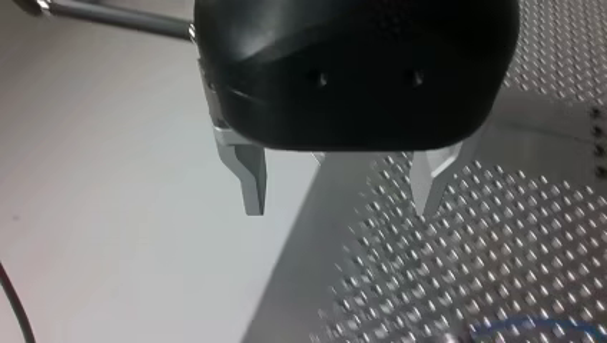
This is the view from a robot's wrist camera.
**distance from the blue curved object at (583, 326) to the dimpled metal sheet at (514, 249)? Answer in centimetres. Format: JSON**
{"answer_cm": 7.2}

